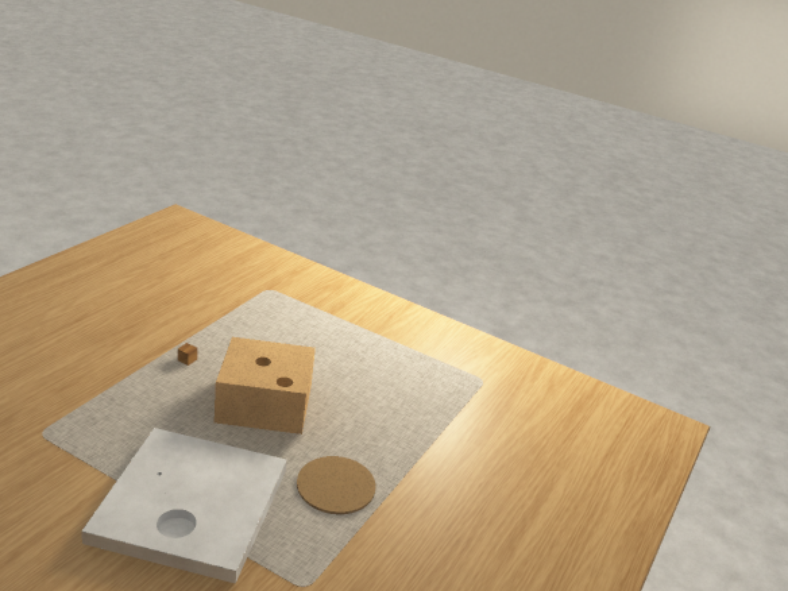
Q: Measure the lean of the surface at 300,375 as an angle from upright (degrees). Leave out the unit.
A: 89
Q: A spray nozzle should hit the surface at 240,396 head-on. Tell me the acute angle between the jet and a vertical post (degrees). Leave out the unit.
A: 90
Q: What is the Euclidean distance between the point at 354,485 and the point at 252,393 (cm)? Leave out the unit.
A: 16.9
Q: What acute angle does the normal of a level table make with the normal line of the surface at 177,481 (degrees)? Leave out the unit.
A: 0
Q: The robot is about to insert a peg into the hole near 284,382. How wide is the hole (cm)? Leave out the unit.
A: 2.1
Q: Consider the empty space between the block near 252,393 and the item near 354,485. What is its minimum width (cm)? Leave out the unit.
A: 5.2
